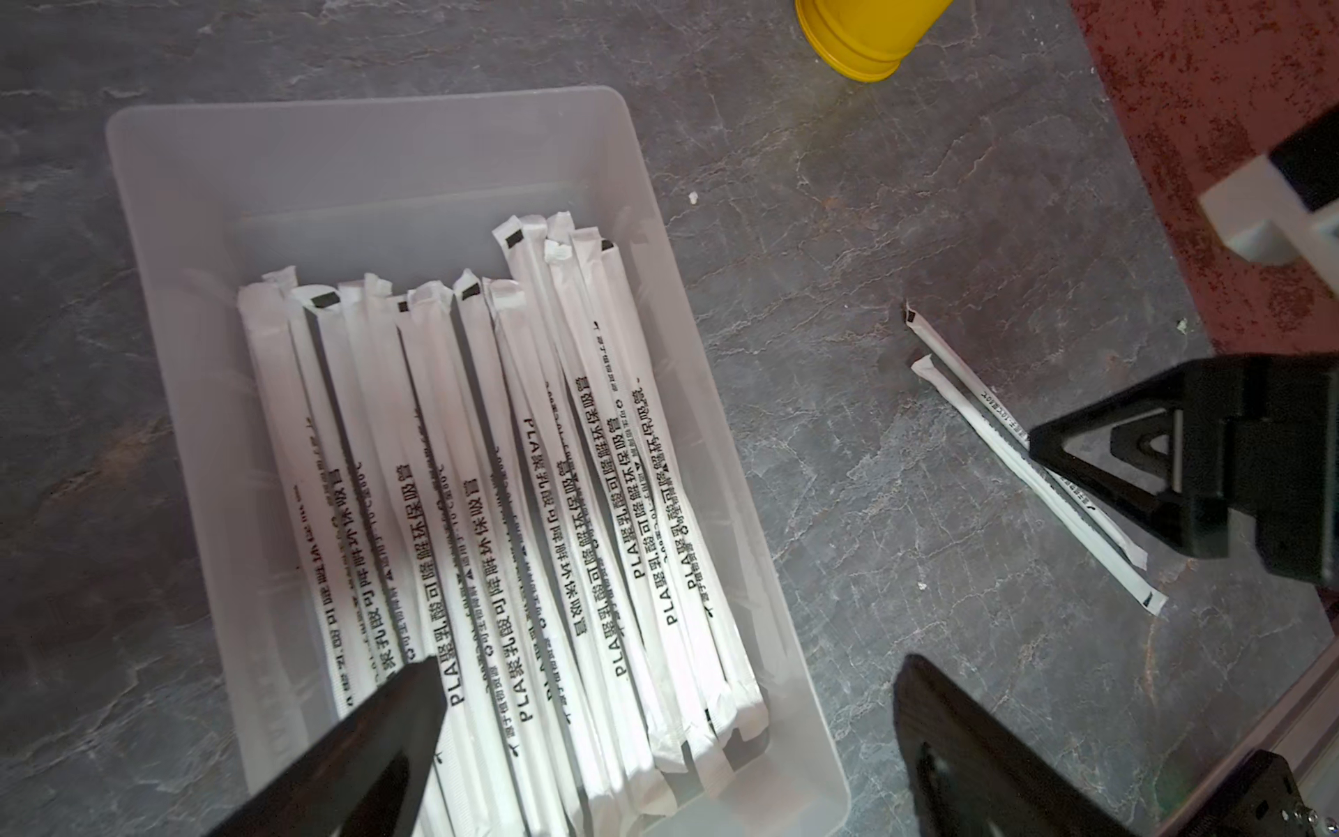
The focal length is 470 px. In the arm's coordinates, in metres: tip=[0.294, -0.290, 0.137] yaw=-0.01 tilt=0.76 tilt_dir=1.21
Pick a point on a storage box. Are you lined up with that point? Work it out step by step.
Storage box: pixel (341, 190)
Spot straight below the gripper: (579, 603)
Offset right in the picture: about -0.111 m
Offset up in the picture: about 0.164 m
Picture right, in the arm's axes = (cos(yaw), sin(yaw)) = (cos(-0.01), sin(-0.01)) = (1.000, -0.010)
Picture up, in the arm's axes = (-sin(yaw), cos(yaw)) = (0.010, 1.000)
Move = offset right * picture right + offset up * picture up = -0.111 * (1.000, -0.010) + 0.164 * (0.010, 1.000) = (-0.109, 0.165) m
Target = tip + move = (0.294, -0.290) + (-0.109, 0.165) = (0.185, -0.125) m
Distance to move = sqrt((-0.109)^2 + 0.165^2) = 0.198 m
Lined up (within 0.02 m)? 0.198 >= 0.02, so no
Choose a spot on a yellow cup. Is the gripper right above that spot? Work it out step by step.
Yellow cup: pixel (862, 36)
Spot straight below the gripper: (579, 603)
Offset right in the picture: about 0.170 m
Offset up in the picture: about 0.326 m
Picture right, in the arm's axes = (cos(yaw), sin(yaw)) = (cos(-0.01), sin(-0.01)) = (1.000, -0.010)
Picture up, in the arm's axes = (-sin(yaw), cos(yaw)) = (0.010, 1.000)
Move = offset right * picture right + offset up * picture up = 0.170 * (1.000, -0.010) + 0.326 * (0.010, 1.000) = (0.173, 0.324) m
Target = tip + move = (0.294, -0.290) + (0.173, 0.324) = (0.467, 0.034) m
Distance to move = sqrt(0.173^2 + 0.324^2) = 0.367 m
Lined up (within 0.02 m)? 0.367 >= 0.02, so no
